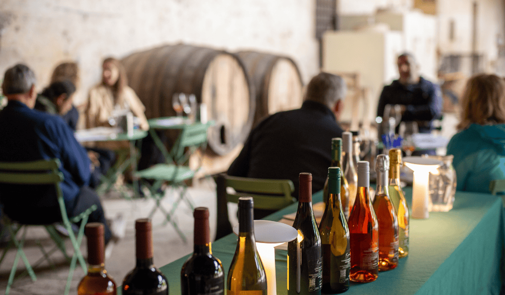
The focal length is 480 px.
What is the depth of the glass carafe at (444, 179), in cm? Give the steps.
Edges: (442, 155), (442, 211)
Actual size: about 20.3 cm
Size in the image = 211 - 155 = 56 px
Depth = focal length * actual size / size in the image = 480 * 20.3 / 56 = 174.0 cm
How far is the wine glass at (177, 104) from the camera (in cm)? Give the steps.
Edges: (173, 93), (180, 116)
Actual size: about 22.1 cm
Size in the image = sqrt((180 - 173)^2 + (116 - 93)^2) = 24 px
Depth = focal length * actual size / size in the image = 480 * 22.1 / 24 = 442.0 cm
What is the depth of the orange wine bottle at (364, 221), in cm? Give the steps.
Edges: (361, 160), (364, 282)
Actual size: about 27.4 cm
Size in the image = sqrt((364 - 361)^2 + (282 - 160)^2) = 122 px
Depth = focal length * actual size / size in the image = 480 * 27.4 / 122 = 107.8 cm
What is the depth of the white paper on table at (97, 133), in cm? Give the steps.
Edges: (74, 136), (120, 131)
Actual size: about 35.7 cm
Size in the image = sqrt((120 - 74)^2 + (136 - 131)^2) = 46 px
Depth = focal length * actual size / size in the image = 480 * 35.7 / 46 = 372.5 cm
